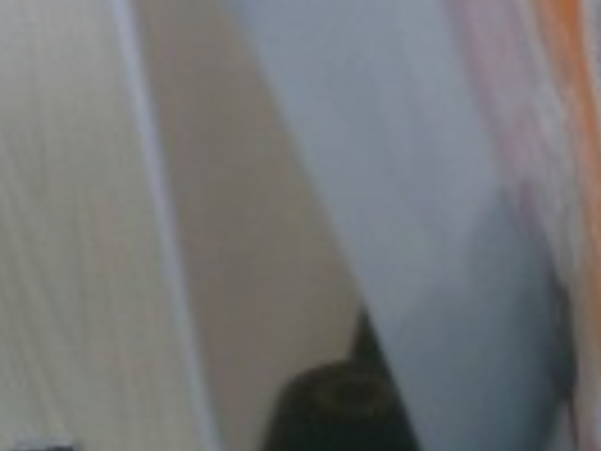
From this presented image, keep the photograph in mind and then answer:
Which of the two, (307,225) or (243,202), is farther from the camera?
(307,225)

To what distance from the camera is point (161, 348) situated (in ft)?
0.953

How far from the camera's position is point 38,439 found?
307mm

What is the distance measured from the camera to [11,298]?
0.969 ft

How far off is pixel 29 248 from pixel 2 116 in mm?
37

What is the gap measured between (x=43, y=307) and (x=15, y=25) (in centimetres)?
7.8

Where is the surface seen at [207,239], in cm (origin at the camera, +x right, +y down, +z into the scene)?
(-1.6, 0.2, 19.1)

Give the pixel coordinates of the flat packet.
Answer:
(534, 79)

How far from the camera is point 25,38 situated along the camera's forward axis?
27.0cm

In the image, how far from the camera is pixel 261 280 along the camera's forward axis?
22.4 cm

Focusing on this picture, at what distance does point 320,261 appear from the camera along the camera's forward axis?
0.267 metres

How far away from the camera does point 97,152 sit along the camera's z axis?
27.6cm

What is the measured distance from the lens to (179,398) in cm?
29.4

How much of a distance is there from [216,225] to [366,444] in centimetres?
13.1

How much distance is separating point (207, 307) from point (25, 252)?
4.64 inches

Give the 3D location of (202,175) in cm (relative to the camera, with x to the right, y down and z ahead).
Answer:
(-1.7, -1.0, 19.3)
